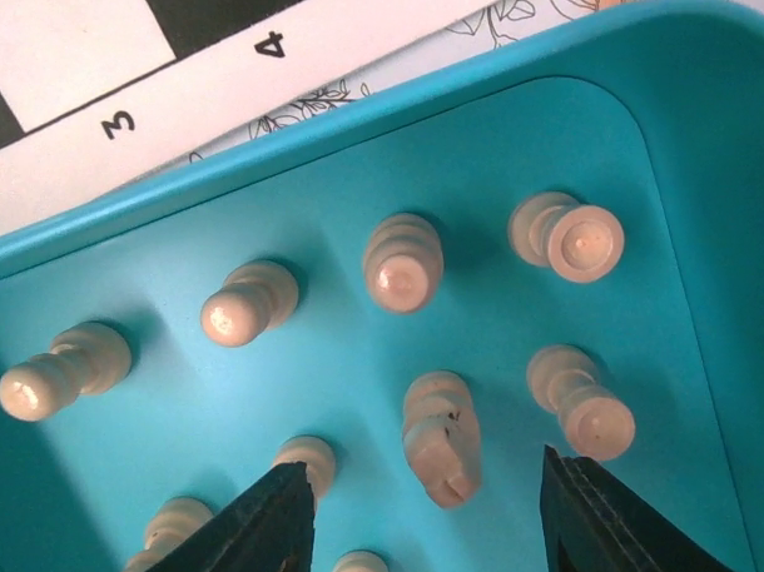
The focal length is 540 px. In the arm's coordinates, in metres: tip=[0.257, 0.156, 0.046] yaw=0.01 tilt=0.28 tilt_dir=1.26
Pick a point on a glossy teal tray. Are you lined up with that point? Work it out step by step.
Glossy teal tray: at (653, 110)
Going straight down, the gripper lands at: (438, 489)
Gap right in the image: about 0.048 m
Gap up in the image: about 0.069 m
Image right, in the arm's axes = (cos(yaw), sin(yaw)) = (cos(0.01), sin(0.01)) = (1.000, 0.010)
Image up, in the arm's axes = (-sin(yaw), cos(yaw)) = (-0.010, 1.000)
Move = gap right * image right + gap up * image up = 0.048 * (1.000, 0.010) + 0.069 * (-0.010, 1.000) = (0.047, 0.069) m
New position = tip + move = (0.257, 0.156) + (0.047, 0.069) = (0.304, 0.225) m
Distance to move = sqrt(0.047^2 + 0.069^2) = 0.083 m
Lined up (within 0.02 m)? 0.083 >= 0.02, so no
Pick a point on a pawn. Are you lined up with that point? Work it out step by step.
Pawn: at (84, 364)
Going straight down, the gripper lands at: (438, 489)
Gap right in the image: about -0.072 m
Gap up in the image: about 0.019 m
Image right, in the arm's axes = (cos(yaw), sin(yaw)) = (cos(0.01), sin(0.01)) = (1.000, 0.010)
Image up, in the arm's axes = (-sin(yaw), cos(yaw)) = (-0.010, 1.000)
Move = gap right * image right + gap up * image up = -0.072 * (1.000, 0.010) + 0.019 * (-0.010, 1.000) = (-0.072, 0.018) m
New position = tip + move = (0.257, 0.156) + (-0.072, 0.018) = (0.185, 0.174) m
Distance to move = sqrt((-0.072)^2 + 0.018^2) = 0.074 m
Lined up (within 0.02 m)? 0.074 >= 0.02, so no
